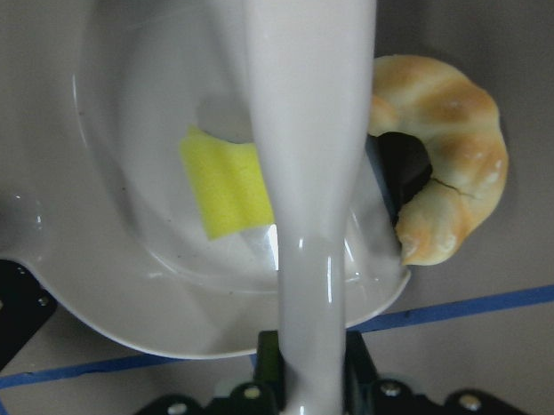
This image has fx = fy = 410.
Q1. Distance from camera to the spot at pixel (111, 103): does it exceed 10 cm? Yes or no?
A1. Yes

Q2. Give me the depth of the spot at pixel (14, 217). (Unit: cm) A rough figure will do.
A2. It's 20 cm away.

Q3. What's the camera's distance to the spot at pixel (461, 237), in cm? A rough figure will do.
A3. The camera is 19 cm from the spot at pixel (461, 237).

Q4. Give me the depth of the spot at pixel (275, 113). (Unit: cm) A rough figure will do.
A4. Maybe 12 cm.

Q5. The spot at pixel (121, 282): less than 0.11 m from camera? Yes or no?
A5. No

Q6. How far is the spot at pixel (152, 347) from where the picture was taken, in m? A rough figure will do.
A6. About 0.21 m.

